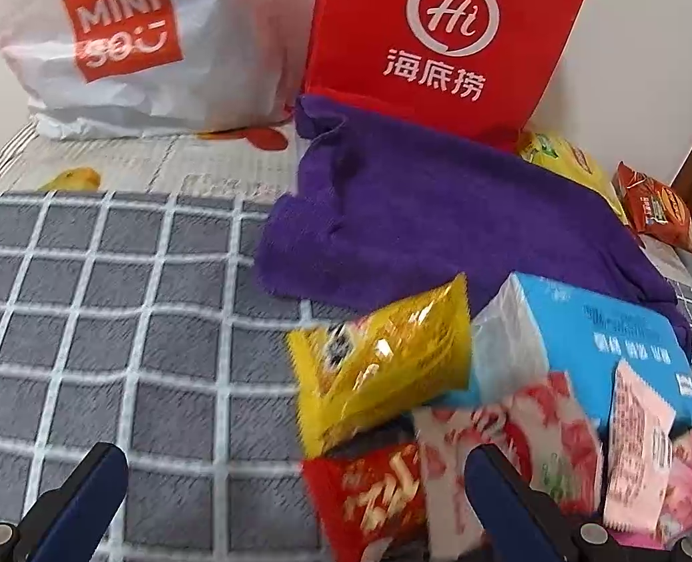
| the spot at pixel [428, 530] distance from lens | 0.133 m |
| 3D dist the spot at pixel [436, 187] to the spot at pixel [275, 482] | 0.285 m |
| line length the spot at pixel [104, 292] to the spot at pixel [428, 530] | 0.196 m |
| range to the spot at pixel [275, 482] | 0.154 m |
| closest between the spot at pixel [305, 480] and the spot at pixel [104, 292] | the spot at pixel [305, 480] |
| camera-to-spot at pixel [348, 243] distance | 0.209 m |
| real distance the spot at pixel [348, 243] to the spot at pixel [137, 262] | 0.119 m |
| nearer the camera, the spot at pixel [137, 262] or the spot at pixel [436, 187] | the spot at pixel [137, 262] |
